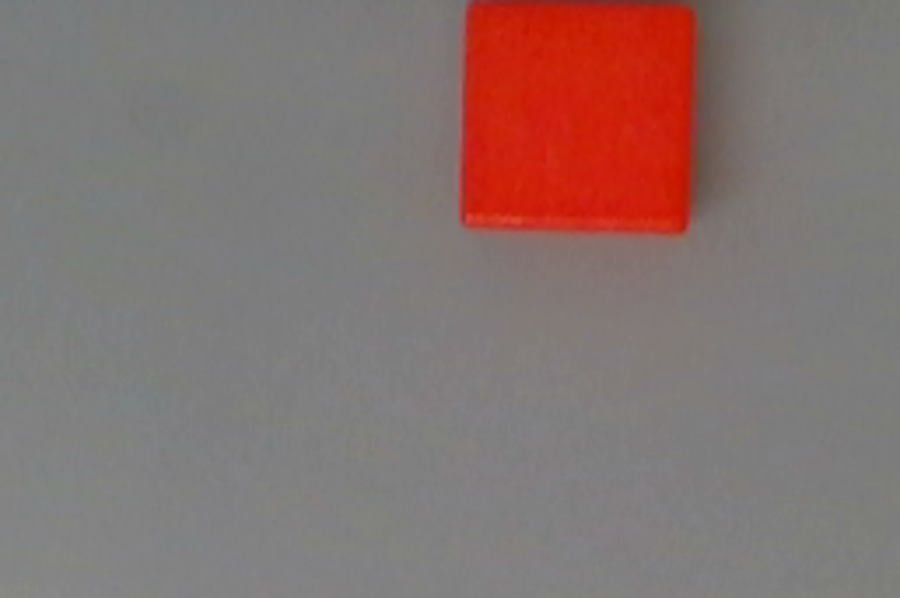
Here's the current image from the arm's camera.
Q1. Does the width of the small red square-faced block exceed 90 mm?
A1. no

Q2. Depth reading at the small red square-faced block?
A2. 413 mm

